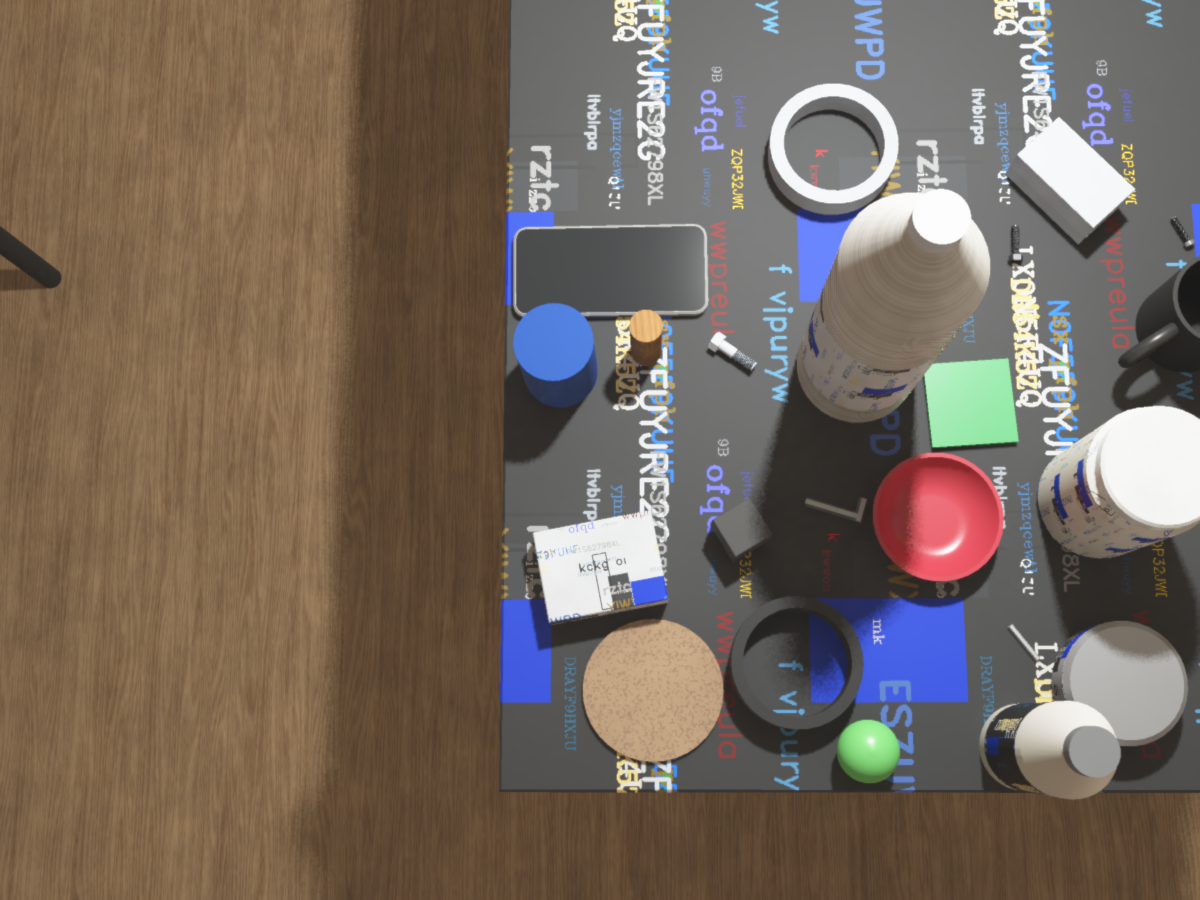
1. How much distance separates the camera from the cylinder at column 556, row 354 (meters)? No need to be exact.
0.97 m
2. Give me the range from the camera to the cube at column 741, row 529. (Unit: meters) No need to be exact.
0.99 m
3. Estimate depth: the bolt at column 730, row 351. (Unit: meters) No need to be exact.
1.04 m
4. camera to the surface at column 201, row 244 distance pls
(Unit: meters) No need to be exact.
1.86 m
